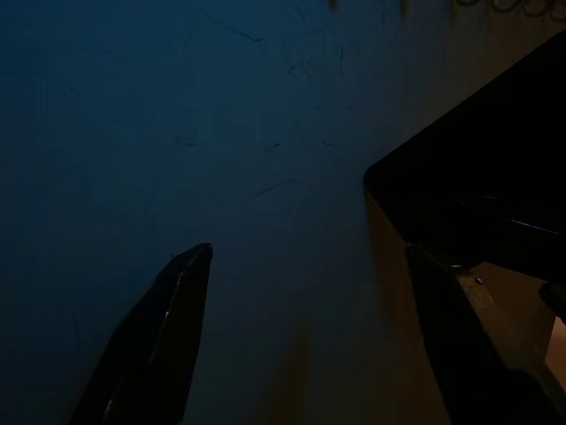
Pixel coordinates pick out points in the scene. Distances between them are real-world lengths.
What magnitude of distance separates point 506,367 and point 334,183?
0.108 meters

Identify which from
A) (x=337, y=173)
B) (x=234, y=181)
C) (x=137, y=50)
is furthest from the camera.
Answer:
(x=337, y=173)

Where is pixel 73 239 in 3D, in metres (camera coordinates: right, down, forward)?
(-0.058, 0.008, 0.098)

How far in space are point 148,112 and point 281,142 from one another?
0.168 ft

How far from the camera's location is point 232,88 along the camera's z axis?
120 mm

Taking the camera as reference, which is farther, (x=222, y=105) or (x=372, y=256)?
(x=372, y=256)

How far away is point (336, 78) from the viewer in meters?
0.150

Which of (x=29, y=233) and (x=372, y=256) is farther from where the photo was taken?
(x=372, y=256)

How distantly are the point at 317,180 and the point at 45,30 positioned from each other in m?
0.103

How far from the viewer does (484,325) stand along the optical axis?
6.9 centimetres

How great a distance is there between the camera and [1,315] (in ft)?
0.298

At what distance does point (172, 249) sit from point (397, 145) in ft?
0.406

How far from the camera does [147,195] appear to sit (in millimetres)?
108

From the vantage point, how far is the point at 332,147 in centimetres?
15.6

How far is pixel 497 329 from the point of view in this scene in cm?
6.8

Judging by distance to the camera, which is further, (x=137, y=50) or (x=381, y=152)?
(x=381, y=152)

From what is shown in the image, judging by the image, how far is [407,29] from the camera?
0.563 ft

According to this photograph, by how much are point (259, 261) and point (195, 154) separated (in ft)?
0.163

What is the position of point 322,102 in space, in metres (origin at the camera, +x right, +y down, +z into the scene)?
(0.015, -0.045, 0.147)

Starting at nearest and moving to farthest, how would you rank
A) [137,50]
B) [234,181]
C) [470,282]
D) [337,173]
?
[470,282] < [137,50] < [234,181] < [337,173]

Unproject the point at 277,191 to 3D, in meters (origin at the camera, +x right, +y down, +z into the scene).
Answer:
(-0.003, -0.008, 0.142)

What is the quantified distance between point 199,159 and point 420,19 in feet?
0.444

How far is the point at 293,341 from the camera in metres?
0.164
